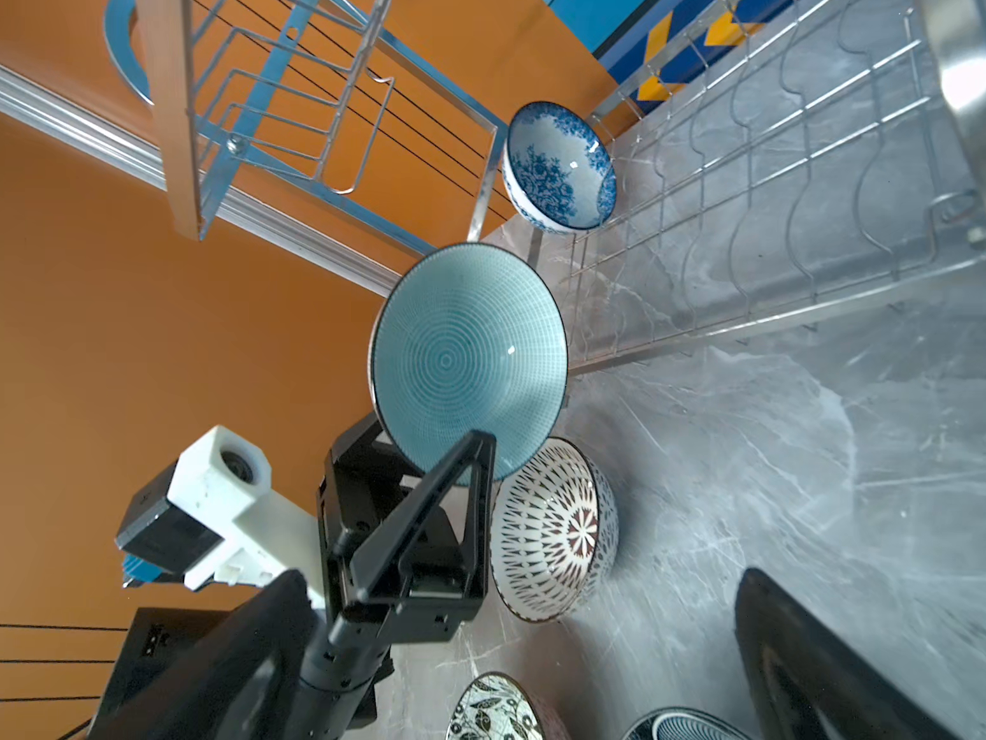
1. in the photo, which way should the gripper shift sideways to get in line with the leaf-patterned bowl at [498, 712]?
Left.
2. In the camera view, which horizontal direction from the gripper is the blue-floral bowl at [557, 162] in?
Right.
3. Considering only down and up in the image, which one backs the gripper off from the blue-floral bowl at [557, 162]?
Down.
